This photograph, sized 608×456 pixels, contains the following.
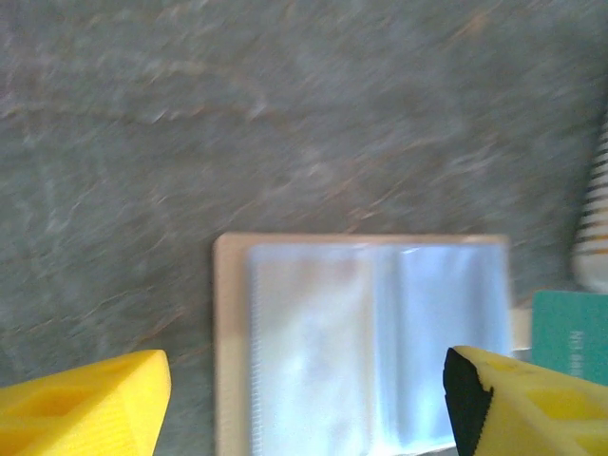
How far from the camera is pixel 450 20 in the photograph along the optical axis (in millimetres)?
220

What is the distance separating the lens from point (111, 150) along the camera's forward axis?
0.14 meters

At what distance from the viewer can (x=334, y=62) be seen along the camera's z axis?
185 millimetres

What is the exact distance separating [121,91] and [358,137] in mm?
108

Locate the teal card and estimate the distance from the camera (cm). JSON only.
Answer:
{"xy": [570, 337], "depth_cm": 11.2}

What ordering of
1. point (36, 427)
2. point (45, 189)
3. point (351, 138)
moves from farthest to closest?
point (351, 138)
point (45, 189)
point (36, 427)

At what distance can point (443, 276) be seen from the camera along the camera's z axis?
0.622 ft

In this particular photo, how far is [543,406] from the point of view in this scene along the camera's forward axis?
0.230 ft

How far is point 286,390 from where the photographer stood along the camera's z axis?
5.96 inches

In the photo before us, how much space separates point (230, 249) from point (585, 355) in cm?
12.5

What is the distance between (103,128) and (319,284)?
0.353ft

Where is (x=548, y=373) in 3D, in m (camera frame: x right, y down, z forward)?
(0.050, 0.029, 0.074)

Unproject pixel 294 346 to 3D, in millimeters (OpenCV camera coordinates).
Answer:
(-2, 49, 155)

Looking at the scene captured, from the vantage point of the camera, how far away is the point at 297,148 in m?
0.17

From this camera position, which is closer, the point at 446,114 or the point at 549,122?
the point at 446,114

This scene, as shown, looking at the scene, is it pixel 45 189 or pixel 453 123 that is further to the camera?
pixel 453 123

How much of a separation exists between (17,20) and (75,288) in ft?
0.33

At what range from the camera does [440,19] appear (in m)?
0.22
